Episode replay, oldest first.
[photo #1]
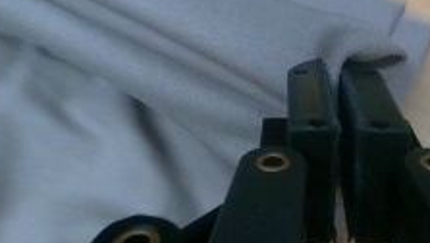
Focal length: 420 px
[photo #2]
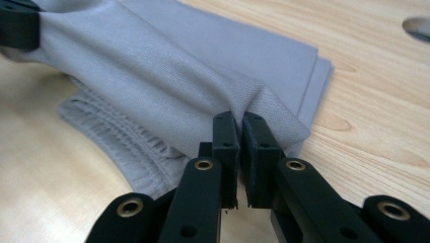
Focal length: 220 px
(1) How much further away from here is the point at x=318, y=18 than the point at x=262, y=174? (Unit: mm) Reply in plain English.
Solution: My estimate is 169 millimetres.
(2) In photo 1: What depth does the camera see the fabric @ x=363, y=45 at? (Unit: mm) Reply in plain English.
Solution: That's 90 millimetres.
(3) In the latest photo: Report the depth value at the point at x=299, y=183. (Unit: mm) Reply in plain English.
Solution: 63 millimetres.
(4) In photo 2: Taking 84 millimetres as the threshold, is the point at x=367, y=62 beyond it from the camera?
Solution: yes
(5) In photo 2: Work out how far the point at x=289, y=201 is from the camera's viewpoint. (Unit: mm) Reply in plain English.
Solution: It's 62 millimetres away.
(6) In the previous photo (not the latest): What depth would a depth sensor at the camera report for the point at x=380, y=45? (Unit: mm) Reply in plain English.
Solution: Around 90 millimetres.
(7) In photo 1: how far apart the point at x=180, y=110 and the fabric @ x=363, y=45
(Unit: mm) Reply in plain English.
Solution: About 52 millimetres apart.
